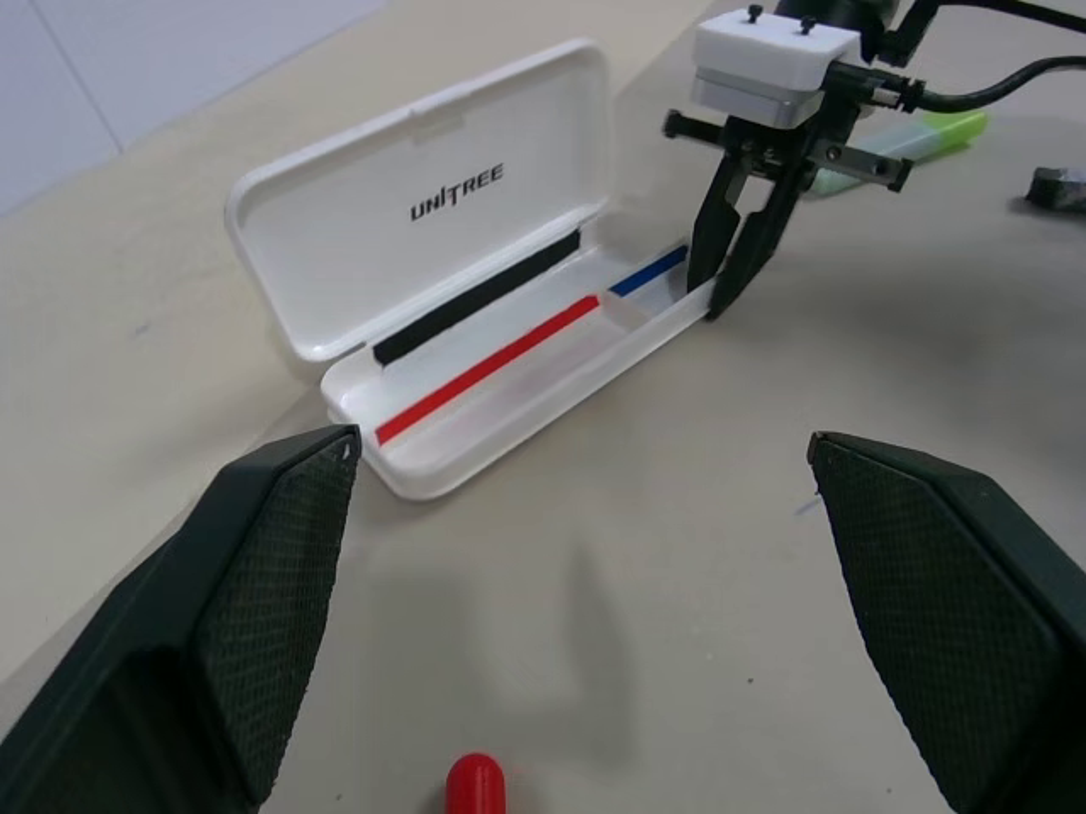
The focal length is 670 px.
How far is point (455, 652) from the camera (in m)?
0.212
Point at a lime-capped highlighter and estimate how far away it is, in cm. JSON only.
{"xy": [918, 139], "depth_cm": 36.8}
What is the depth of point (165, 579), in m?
0.061
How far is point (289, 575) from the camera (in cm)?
7.5
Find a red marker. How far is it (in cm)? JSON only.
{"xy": [472, 784], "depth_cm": 17.1}
